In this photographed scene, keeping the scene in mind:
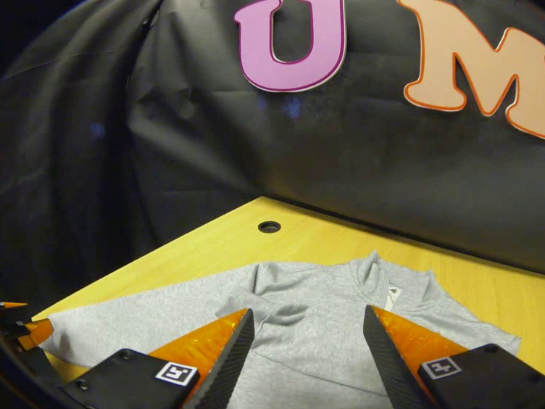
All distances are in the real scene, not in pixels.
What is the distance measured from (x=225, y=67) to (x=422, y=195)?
56.7 cm

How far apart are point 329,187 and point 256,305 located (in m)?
0.350

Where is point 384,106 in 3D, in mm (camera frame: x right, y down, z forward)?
(205, -217, 369)

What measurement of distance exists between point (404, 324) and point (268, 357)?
20.5 centimetres

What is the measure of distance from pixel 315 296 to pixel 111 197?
0.764 metres

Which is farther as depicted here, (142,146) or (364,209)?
(142,146)

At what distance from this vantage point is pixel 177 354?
0.080 meters

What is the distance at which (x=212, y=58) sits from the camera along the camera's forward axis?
0.463 meters

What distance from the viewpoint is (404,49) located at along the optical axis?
28.5 centimetres

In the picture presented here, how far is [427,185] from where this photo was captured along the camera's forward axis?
0.387m

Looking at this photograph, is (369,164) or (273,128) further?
(273,128)

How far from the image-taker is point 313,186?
1.810ft

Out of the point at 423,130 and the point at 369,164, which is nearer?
the point at 423,130

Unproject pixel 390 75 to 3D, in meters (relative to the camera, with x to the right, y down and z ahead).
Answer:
(0.209, -0.279, 0.330)

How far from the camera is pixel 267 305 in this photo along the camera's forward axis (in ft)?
0.946

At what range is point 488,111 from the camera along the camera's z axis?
0.248 meters

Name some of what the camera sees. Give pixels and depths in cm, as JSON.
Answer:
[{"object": "cloth", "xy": [324, 320], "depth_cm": 27.8}]

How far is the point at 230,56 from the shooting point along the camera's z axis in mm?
455
